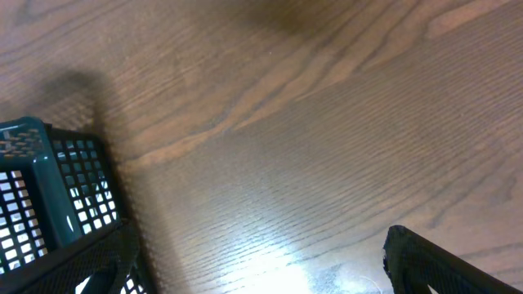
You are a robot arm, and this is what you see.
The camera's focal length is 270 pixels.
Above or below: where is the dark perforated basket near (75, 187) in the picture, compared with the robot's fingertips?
above

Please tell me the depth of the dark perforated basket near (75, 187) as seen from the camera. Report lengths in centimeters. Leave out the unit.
25.3

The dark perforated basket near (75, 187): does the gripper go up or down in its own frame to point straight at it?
down

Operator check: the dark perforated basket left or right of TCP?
left

